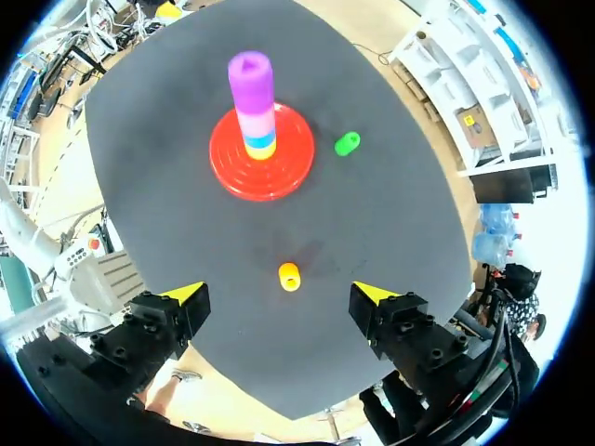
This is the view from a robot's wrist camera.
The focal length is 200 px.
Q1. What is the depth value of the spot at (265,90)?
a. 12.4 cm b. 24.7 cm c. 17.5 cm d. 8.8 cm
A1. a. 12.4 cm

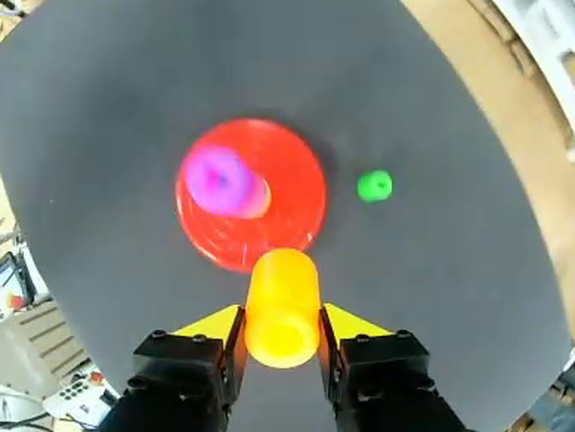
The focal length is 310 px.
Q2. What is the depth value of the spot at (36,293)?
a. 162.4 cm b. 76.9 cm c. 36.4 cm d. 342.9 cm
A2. b. 76.9 cm

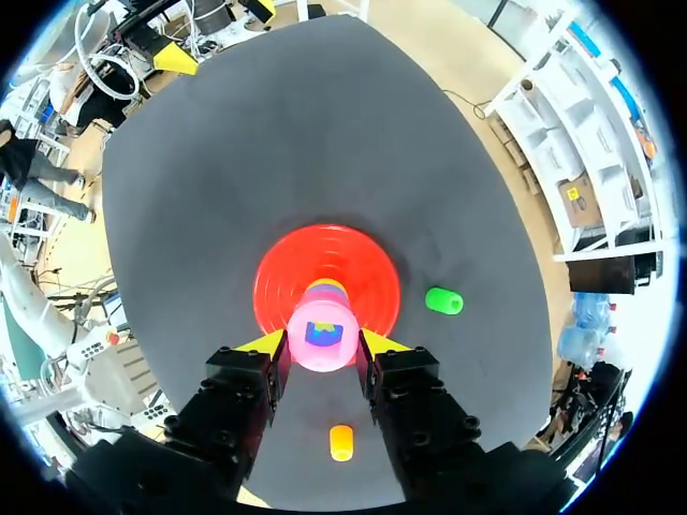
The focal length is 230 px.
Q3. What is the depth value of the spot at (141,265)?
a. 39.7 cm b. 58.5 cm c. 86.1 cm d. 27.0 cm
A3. d. 27.0 cm

